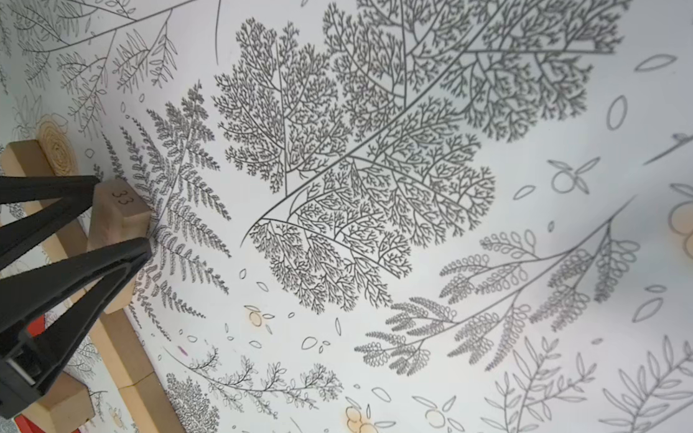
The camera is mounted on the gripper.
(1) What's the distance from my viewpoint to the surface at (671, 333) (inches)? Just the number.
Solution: 4.2
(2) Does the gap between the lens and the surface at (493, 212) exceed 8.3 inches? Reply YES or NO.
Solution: NO
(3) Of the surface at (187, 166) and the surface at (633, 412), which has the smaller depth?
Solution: surface at (633, 412)
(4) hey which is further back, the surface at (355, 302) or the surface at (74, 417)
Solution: surface at (74, 417)
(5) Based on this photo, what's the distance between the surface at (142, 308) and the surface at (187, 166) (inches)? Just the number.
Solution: 4.2
